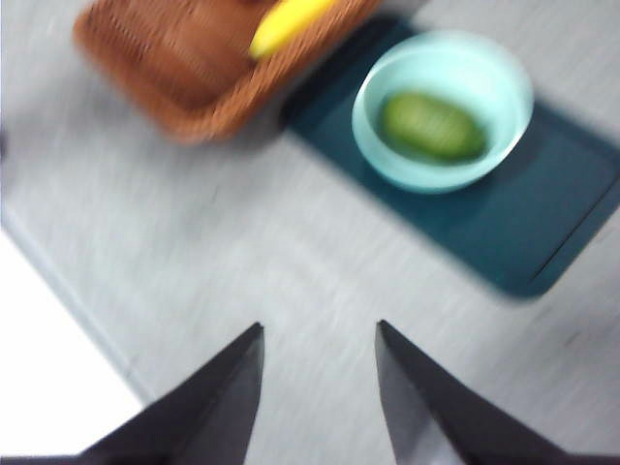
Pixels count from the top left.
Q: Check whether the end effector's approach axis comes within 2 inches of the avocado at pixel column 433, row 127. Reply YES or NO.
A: NO
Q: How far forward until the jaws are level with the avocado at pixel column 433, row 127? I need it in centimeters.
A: around 22.7 centimeters
